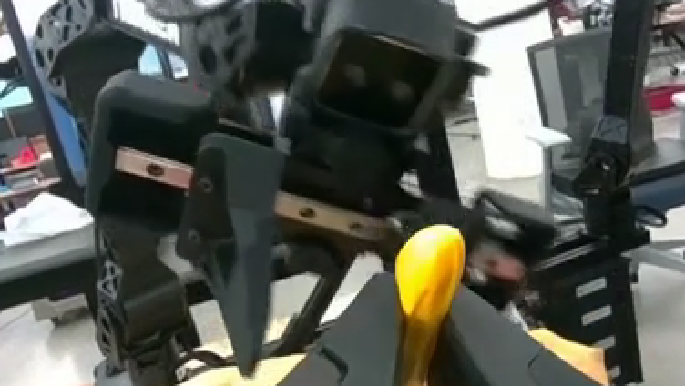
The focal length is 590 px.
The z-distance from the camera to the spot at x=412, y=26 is 9 inches.
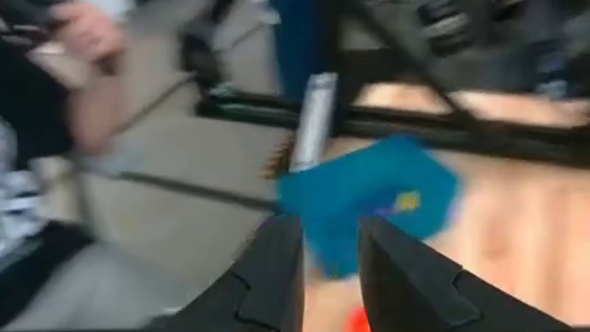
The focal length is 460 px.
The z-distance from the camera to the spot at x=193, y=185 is 79 inches.
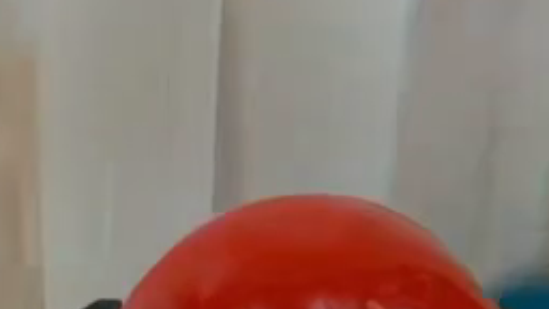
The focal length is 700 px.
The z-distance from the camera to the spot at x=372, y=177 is 9 inches.
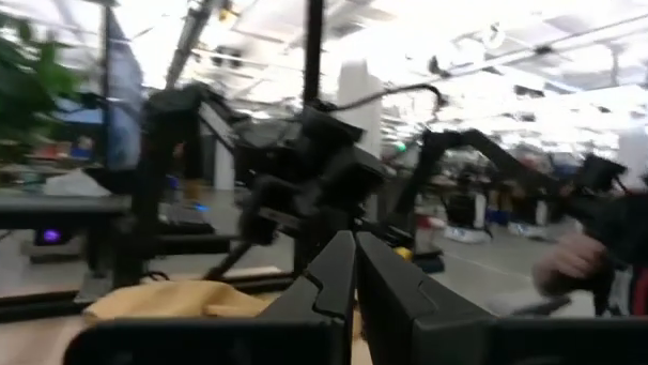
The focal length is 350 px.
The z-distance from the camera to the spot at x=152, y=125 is 22 inches.
